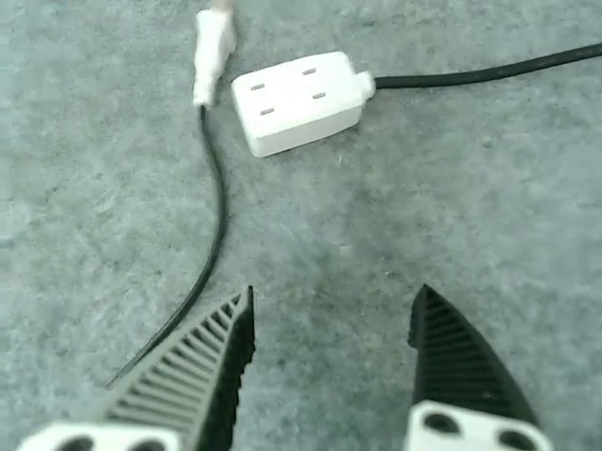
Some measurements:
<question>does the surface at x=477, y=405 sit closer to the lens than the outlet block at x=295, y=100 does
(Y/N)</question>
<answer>Y</answer>
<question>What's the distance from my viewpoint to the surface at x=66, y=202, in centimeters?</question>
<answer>16.3 centimeters</answer>
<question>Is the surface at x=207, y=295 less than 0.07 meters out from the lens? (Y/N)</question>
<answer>N</answer>
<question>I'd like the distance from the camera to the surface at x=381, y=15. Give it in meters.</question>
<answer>0.184 meters</answer>
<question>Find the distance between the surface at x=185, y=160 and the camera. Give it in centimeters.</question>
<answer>16.8 centimeters</answer>
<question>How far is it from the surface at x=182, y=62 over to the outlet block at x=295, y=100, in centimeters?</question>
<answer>6.1 centimeters</answer>
